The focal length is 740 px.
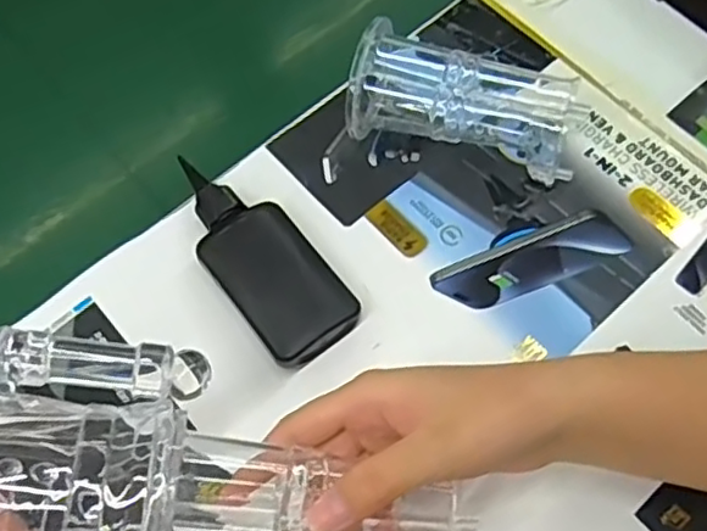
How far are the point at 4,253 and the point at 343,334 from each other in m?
0.70

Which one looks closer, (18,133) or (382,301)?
(382,301)

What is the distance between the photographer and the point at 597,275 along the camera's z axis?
1.389ft

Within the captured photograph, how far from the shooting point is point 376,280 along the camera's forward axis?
425 millimetres

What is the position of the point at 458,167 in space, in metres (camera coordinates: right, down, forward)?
(0.065, -0.060, 0.455)

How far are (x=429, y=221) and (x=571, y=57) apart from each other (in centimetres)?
15.1

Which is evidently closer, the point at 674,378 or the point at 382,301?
the point at 674,378

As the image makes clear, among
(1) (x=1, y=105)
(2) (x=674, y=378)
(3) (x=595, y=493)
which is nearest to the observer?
(2) (x=674, y=378)

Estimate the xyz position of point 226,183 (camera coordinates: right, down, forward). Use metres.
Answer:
(-0.077, -0.049, 0.444)

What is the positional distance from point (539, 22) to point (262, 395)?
30.2 centimetres

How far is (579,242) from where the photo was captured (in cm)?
43.3

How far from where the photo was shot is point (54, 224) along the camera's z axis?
0.98 meters

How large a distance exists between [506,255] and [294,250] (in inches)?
4.87

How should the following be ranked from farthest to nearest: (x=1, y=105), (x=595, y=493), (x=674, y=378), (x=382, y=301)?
(x=1, y=105) > (x=382, y=301) > (x=595, y=493) > (x=674, y=378)

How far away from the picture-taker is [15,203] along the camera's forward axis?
3.070 ft

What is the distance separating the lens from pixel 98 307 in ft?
1.39

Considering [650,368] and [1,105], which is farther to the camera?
[1,105]

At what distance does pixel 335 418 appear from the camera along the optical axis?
325 millimetres

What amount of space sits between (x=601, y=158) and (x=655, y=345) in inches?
4.72

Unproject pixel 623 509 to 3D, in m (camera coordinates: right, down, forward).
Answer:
(0.136, 0.123, 0.372)

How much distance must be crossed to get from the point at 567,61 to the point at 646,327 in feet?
0.60

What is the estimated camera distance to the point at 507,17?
1.617 feet

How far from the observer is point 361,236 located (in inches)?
17.19
